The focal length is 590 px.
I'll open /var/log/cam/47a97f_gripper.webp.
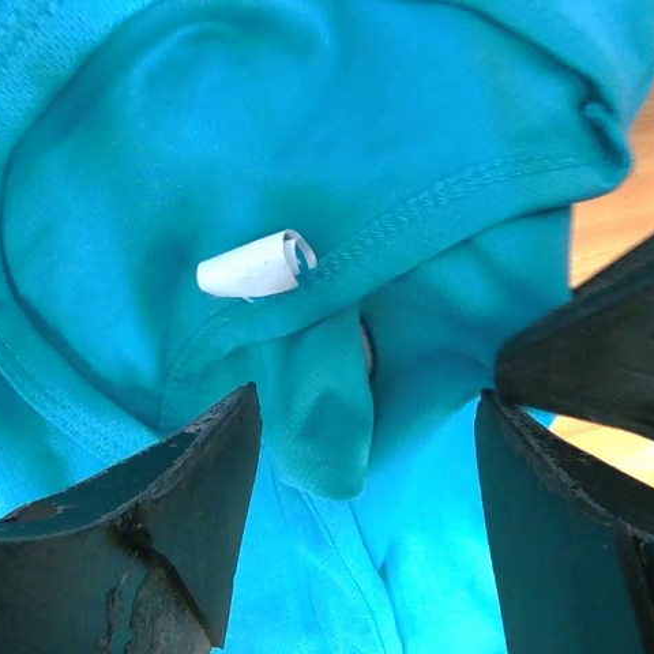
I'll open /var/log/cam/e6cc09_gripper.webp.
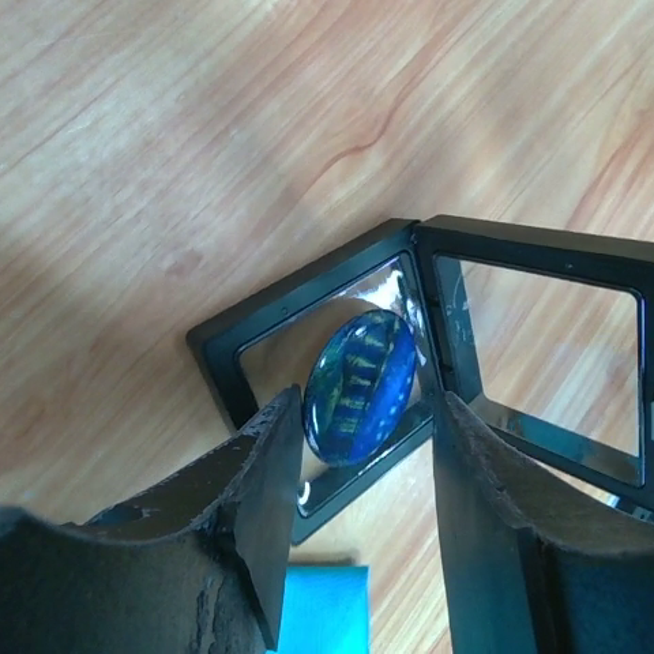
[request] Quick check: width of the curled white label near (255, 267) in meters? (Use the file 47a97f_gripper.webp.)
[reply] around 0.013 metres
